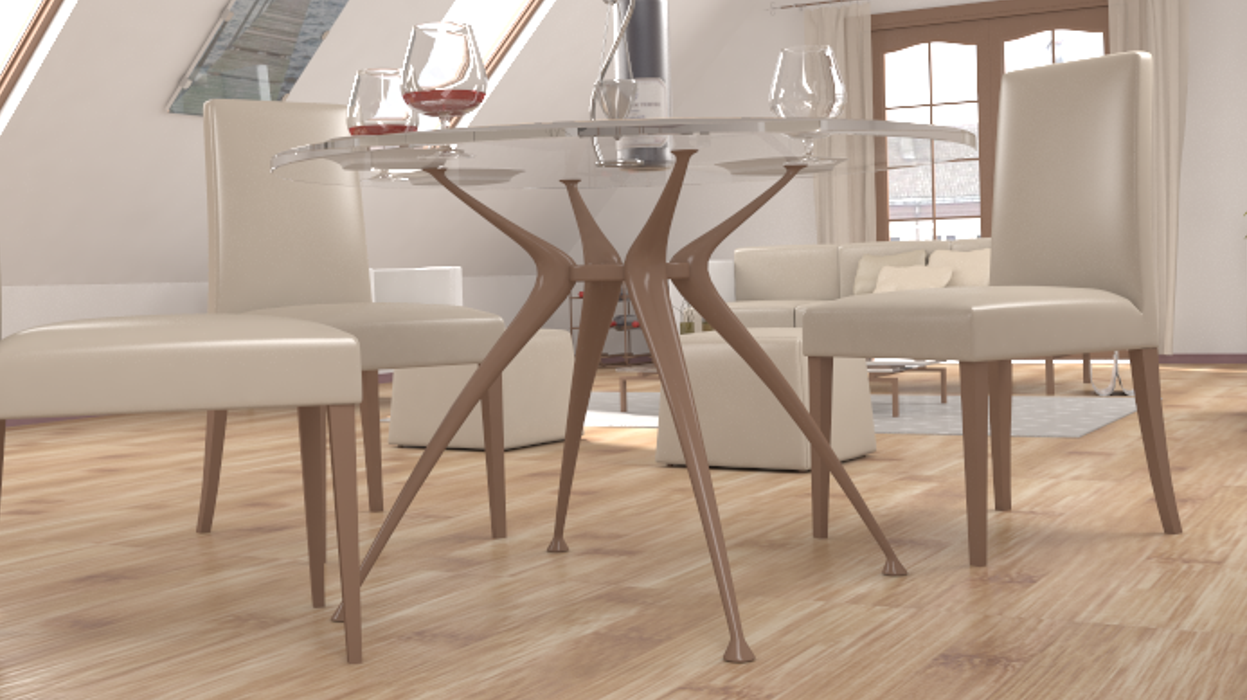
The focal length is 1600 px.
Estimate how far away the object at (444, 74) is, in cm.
248.3
